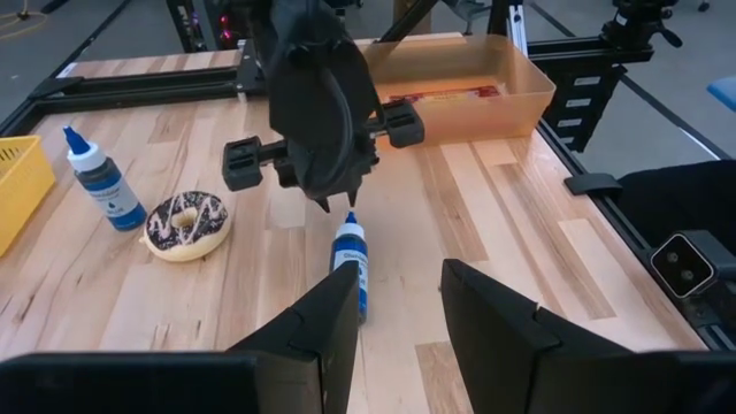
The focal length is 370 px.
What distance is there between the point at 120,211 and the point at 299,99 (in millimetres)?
286

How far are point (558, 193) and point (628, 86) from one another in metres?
2.528

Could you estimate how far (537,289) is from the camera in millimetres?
338

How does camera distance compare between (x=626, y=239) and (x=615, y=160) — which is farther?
(x=615, y=160)

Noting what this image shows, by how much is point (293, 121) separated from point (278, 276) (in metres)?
0.185

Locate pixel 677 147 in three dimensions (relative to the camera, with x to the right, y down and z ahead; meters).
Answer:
(1.593, -0.325, 1.906)

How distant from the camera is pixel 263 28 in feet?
0.723

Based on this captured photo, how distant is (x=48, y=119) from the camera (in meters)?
0.573

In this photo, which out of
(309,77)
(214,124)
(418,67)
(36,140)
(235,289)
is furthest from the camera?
(418,67)

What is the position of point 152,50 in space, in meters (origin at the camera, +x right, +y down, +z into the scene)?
(-1.668, -1.229, 2.823)

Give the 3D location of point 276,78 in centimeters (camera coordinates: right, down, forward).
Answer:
(-5.1, -7.1, 20.1)

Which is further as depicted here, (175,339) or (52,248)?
(52,248)

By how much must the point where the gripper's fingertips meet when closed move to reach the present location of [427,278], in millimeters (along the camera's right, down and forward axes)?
(43, 45, 240)

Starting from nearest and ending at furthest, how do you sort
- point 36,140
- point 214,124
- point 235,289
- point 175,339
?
point 175,339 < point 235,289 < point 36,140 < point 214,124

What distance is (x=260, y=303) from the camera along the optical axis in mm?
336

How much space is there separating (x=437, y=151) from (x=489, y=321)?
42.8cm

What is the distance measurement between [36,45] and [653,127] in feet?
14.479

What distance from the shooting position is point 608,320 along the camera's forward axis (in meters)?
0.316

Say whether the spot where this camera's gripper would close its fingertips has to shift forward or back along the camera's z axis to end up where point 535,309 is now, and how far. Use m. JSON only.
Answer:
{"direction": "back", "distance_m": 0.036}

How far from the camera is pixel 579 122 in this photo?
0.710 metres

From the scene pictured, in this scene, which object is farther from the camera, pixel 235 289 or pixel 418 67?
pixel 418 67

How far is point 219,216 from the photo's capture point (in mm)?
374

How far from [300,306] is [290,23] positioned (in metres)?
0.169

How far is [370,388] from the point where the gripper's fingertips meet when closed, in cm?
20.9

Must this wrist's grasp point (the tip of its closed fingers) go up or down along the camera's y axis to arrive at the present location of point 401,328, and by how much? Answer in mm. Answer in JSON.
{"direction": "down", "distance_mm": 81}

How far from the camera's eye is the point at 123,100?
1.914 feet

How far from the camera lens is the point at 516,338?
64 mm
